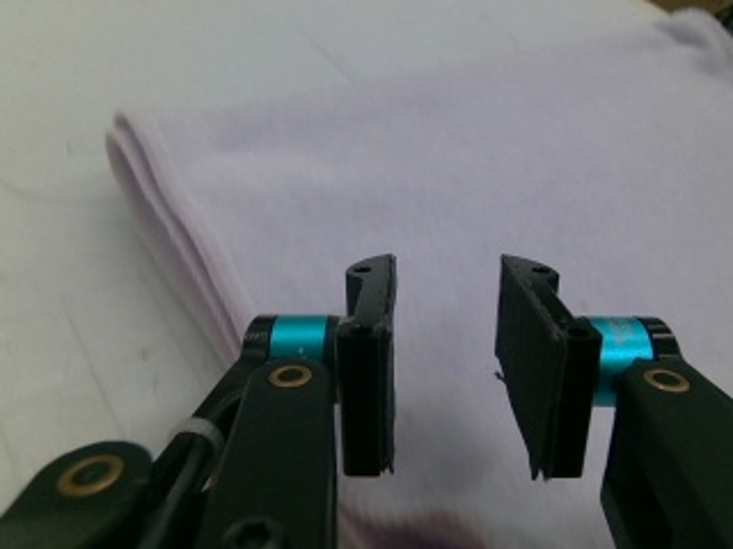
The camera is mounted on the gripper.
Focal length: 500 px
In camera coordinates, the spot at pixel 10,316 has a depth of 13 centimeters.
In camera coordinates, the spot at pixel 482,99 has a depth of 24 centimeters.
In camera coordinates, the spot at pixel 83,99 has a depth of 19 centimeters.
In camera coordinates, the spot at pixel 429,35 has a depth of 28 centimeters.
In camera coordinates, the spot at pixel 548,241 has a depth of 19 centimeters.
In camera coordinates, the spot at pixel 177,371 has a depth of 13 centimeters.
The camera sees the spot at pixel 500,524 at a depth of 11 centimeters.
